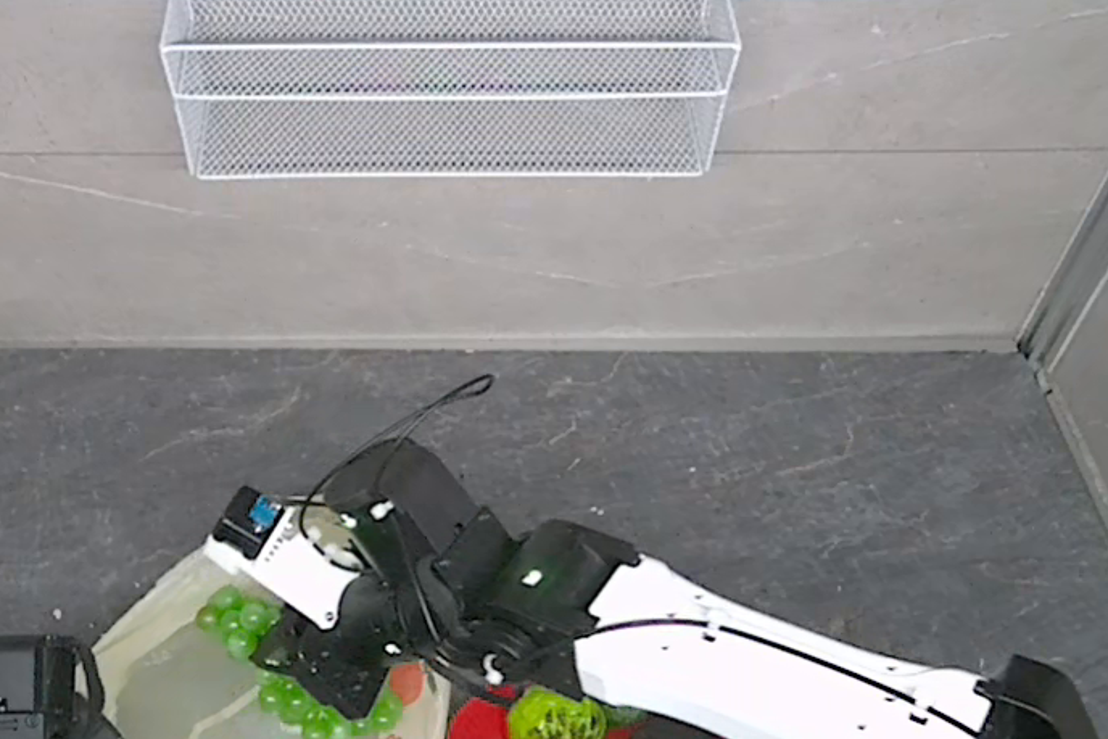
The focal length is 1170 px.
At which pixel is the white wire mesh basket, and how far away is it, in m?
(335, 60), 0.921 m
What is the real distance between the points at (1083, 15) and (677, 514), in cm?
54.4
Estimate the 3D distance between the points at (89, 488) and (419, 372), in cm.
34.9
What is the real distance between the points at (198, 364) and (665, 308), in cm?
49.3
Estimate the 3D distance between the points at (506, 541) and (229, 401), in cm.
60.2
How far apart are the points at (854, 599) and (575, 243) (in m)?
0.43
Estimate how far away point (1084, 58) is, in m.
1.02
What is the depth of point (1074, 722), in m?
0.49
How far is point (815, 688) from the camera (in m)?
0.52
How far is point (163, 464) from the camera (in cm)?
113.8
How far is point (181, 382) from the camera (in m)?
1.21
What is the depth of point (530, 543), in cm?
62.8
